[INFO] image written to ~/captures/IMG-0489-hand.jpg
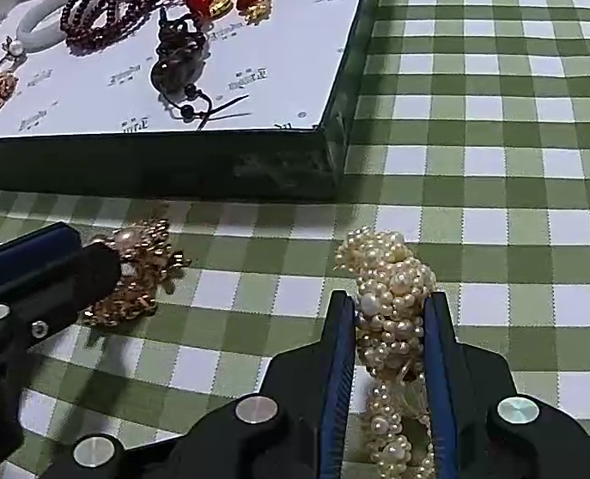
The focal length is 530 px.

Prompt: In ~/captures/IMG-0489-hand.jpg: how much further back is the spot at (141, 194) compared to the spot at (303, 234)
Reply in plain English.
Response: Roughly 2.8 cm.

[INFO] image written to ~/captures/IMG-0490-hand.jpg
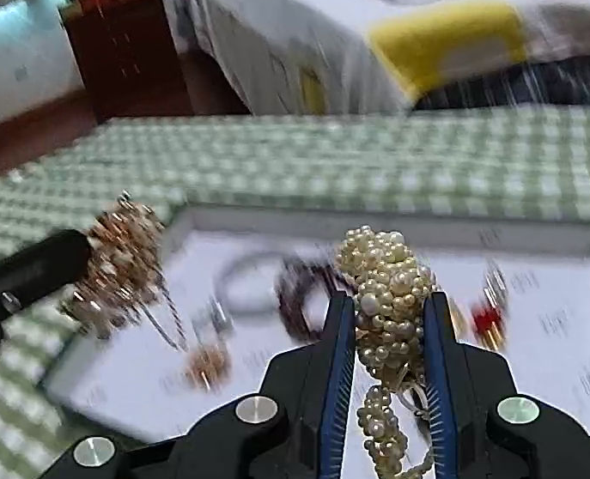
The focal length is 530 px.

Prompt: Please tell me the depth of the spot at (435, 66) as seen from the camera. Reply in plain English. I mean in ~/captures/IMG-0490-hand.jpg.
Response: I'd estimate 61.7 cm.

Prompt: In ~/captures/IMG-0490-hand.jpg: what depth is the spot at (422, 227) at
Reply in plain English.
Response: Somewhere near 36.6 cm.

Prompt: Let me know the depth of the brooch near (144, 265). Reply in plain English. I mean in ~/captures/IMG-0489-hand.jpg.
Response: Close to 17.8 cm.

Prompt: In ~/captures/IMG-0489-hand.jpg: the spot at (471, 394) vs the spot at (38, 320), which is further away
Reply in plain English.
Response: The spot at (38, 320).

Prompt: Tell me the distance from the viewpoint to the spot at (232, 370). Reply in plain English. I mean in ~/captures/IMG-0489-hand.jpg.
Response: That's 16.0 cm.

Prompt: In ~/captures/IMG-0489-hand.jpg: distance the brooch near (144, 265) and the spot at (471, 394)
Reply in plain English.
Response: My estimate is 12.5 cm.

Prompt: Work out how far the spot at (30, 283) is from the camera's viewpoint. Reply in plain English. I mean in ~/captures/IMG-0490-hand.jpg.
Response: The camera is 15.1 cm from the spot at (30, 283).

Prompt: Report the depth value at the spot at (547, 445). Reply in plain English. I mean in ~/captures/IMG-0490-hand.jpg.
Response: I'd estimate 6.7 cm.

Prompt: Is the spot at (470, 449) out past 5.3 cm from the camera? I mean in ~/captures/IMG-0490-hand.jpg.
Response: Yes.

